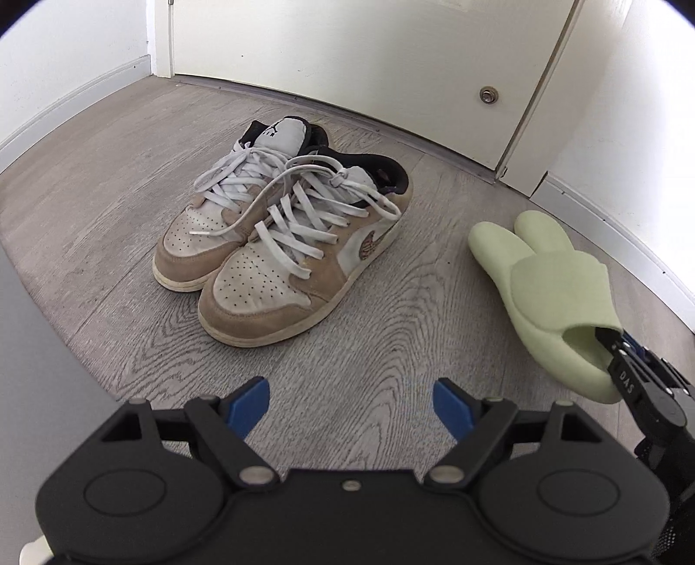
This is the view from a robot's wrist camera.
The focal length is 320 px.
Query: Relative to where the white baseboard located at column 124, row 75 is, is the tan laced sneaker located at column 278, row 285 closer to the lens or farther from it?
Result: Closer
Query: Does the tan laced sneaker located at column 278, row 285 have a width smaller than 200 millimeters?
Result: Yes
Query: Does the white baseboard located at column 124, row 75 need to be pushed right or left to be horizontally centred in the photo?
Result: Right
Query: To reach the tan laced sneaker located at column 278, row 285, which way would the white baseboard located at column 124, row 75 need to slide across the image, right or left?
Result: Right
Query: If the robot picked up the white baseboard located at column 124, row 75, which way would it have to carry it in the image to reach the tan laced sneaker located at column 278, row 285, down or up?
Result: Down
